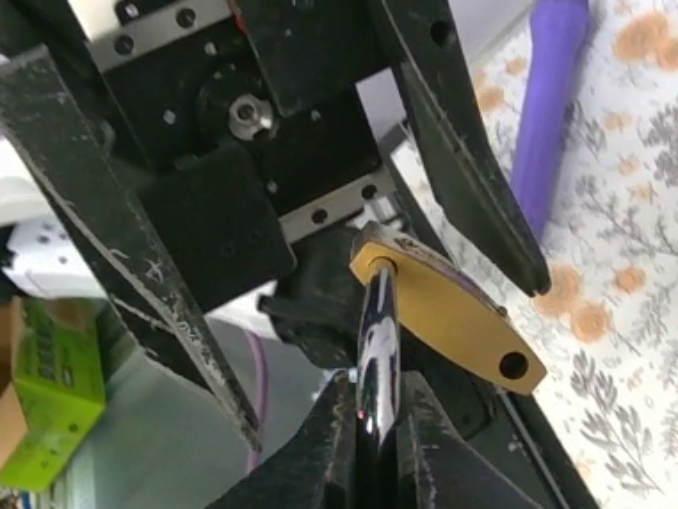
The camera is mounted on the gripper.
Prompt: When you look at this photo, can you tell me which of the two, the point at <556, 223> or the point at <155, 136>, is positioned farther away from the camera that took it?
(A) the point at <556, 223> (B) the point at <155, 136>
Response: (A) the point at <556, 223>

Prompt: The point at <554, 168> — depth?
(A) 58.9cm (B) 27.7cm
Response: (A) 58.9cm

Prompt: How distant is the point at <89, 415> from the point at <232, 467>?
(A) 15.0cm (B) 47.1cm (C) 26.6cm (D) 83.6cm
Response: (C) 26.6cm

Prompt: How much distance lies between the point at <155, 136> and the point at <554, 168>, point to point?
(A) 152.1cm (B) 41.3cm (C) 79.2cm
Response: (B) 41.3cm

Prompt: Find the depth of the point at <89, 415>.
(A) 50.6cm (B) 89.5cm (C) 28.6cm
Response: (B) 89.5cm

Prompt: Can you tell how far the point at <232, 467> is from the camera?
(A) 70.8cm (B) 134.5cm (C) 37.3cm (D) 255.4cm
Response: (A) 70.8cm

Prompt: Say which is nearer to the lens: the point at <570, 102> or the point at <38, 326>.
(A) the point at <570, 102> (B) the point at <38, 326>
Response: (A) the point at <570, 102>

